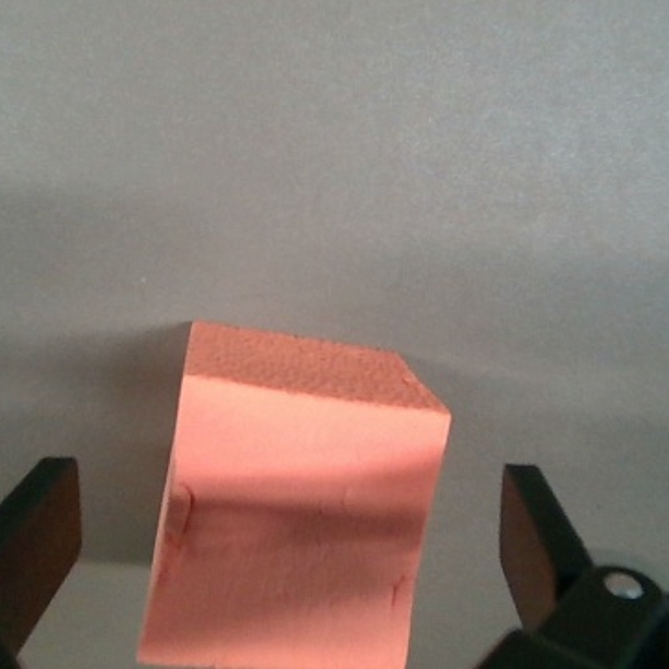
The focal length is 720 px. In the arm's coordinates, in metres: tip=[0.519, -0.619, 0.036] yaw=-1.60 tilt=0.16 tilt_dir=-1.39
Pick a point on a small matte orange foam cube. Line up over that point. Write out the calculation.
Small matte orange foam cube: at (307, 448)
Going straight down, the gripper lands at: (291, 504)
Gap right in the picture ≈ 0.001 m
Gap up in the picture ≈ 0.019 m
Picture right, in the arm's axes = (cos(yaw), sin(yaw)) = (cos(-1.60), sin(-1.60)) = (-0.029, -1.000)
Picture up, in the arm's axes = (-sin(yaw), cos(yaw)) = (1.000, -0.029)
Move = gap right × picture right + gap up × picture up = 0.001 × (-0.029, -1.000) + 0.019 × (1.000, -0.029) = (0.019, -0.002) m
New position = tip + move = (0.519, -0.619) + (0.019, -0.002) = (0.538, -0.621) m
Length of the move = √(0.019² + (-0.002)²) = 0.019 m
Lined up already (within 0.02 m)? 0.019 < 0.02, so yes
